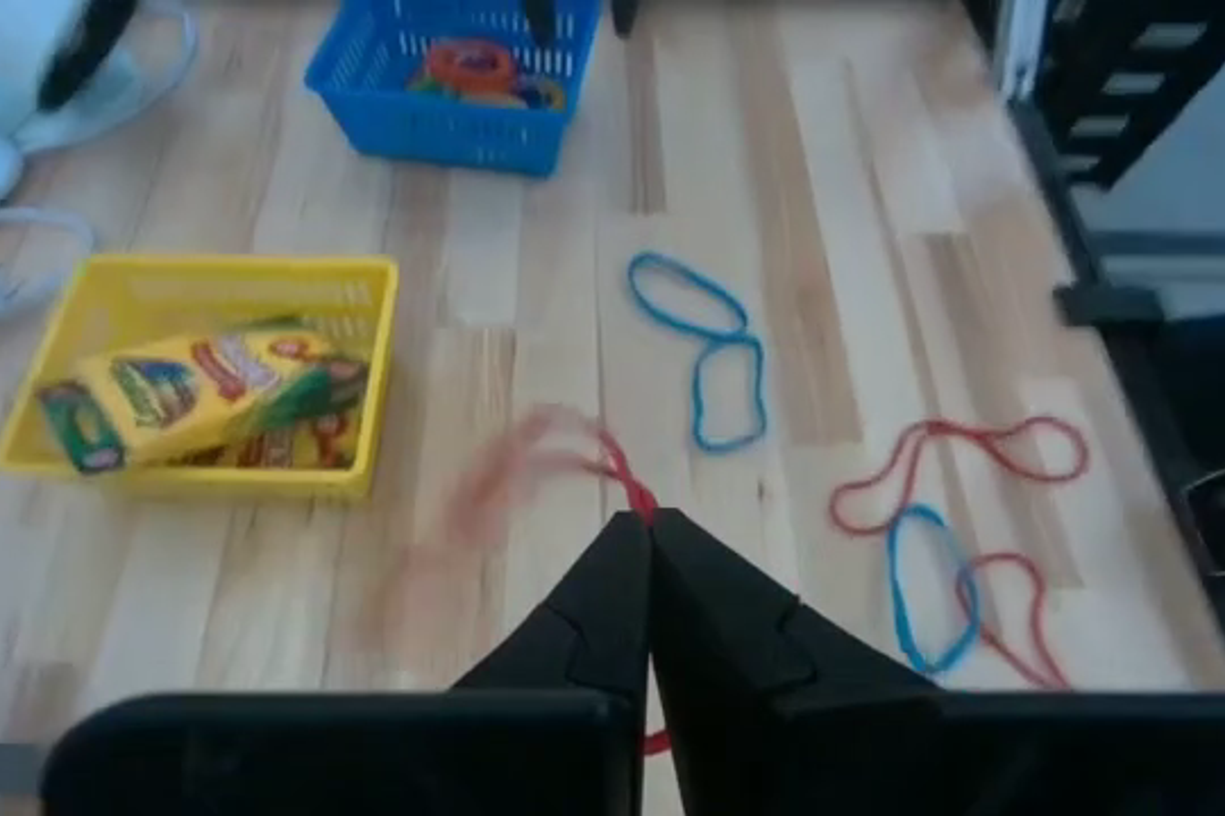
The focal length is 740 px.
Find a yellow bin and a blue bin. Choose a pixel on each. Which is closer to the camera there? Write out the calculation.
Yellow bin: pixel (139, 298), depth ≈ 36.3 cm
Blue bin: pixel (411, 125), depth ≈ 42.4 cm
Comparison: 36.3 < 42.4
Closer to the camera: yellow bin
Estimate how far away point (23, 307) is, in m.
0.40
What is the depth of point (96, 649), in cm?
31.6
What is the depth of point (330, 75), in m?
0.42
